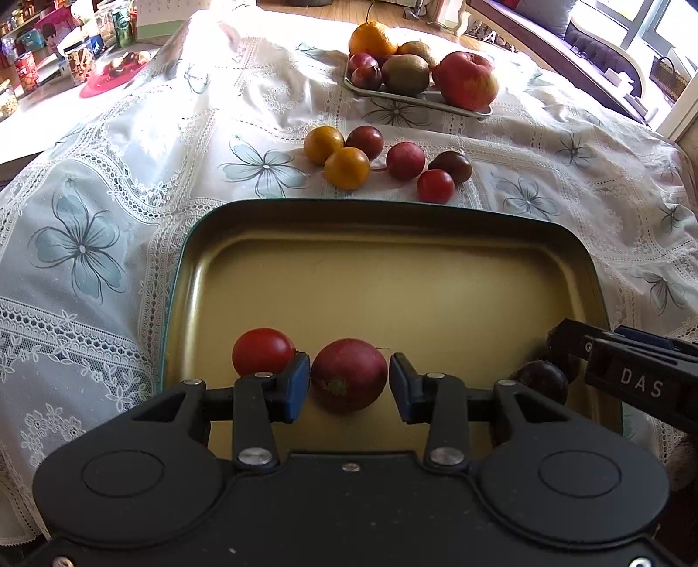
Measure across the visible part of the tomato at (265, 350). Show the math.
Actual size ≈ 3.6 cm
Opposite edges: (231, 354), (296, 348)
Apparent size = sqrt((296 - 231)^2 + (354 - 348)^2) = 65 px
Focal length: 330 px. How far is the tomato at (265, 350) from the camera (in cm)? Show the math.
Depth = focal length * actual size / apparent size = 330 * 3.6 / 65 = 18.3 cm
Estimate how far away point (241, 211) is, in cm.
20.6
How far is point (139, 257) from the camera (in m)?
0.199
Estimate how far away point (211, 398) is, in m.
0.090
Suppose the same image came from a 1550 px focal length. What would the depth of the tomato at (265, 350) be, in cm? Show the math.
Depth = focal length * actual size / apparent size = 1550 * 3.6 / 65 = 85.8 cm
